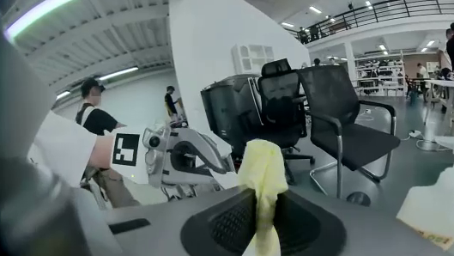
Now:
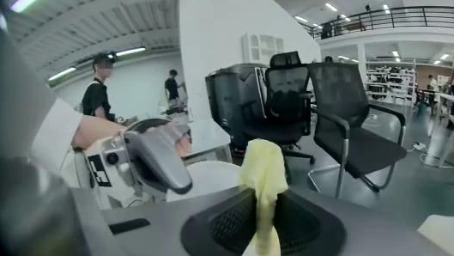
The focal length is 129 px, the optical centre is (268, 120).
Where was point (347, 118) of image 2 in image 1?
[339, 116]
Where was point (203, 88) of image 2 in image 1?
[200, 103]
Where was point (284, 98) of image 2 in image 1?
[278, 104]
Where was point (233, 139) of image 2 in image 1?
[234, 149]
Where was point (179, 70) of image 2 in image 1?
[175, 86]
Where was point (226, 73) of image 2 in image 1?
[220, 86]
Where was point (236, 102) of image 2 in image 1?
[233, 113]
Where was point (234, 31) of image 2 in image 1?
[224, 44]
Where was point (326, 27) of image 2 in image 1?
[312, 30]
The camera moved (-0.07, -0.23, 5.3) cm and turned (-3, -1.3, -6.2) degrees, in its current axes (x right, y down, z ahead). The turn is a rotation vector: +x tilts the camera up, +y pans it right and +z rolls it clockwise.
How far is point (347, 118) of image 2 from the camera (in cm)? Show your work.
Same point in image 1: (339, 116)
Lens distortion: too large to triangulate
Depth by eye ≈ 91.2 cm
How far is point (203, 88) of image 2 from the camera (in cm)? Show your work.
Same point in image 1: (200, 103)
Lens distortion: too large to triangulate
Depth by eye ≈ 151.3 cm
